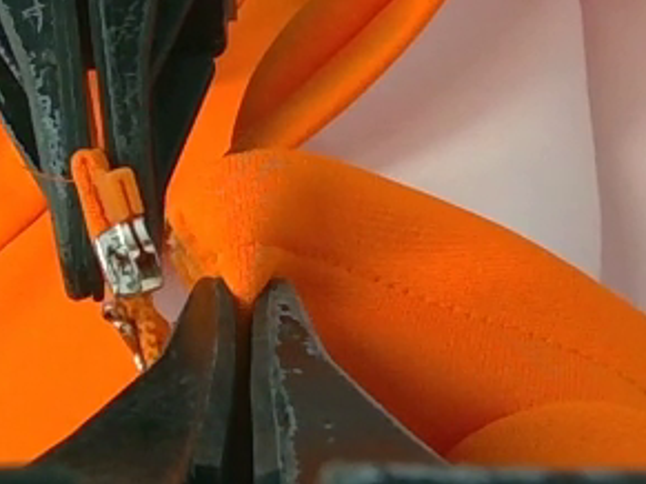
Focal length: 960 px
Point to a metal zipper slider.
(129, 254)

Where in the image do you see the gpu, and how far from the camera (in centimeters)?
I don't see the gpu anywhere in the frame.

